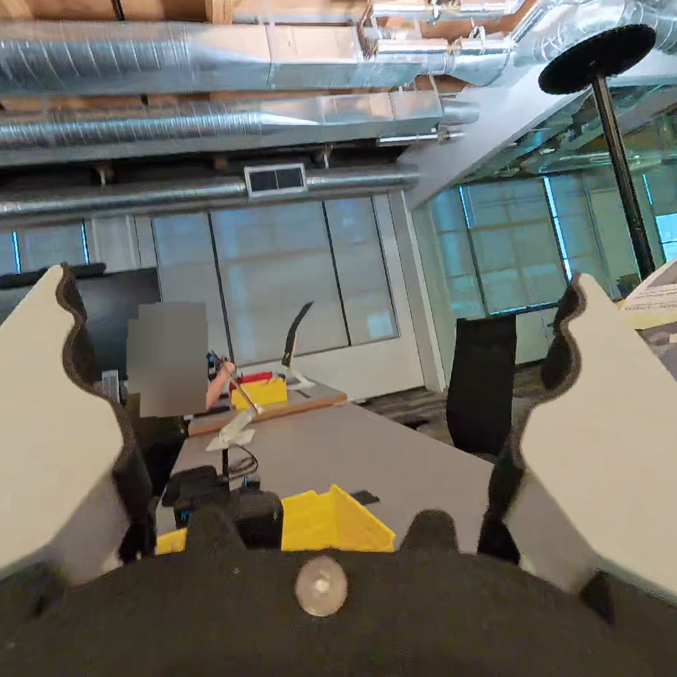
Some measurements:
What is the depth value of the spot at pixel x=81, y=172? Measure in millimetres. 4385 millimetres
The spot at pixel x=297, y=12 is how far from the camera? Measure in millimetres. 2980 millimetres
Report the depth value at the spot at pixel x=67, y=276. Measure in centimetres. 10.9 centimetres
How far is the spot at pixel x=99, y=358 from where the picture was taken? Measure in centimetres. 361.7 centimetres
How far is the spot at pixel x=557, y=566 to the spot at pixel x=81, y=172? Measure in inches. 216.4 inches
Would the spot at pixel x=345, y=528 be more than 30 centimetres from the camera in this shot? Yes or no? Yes
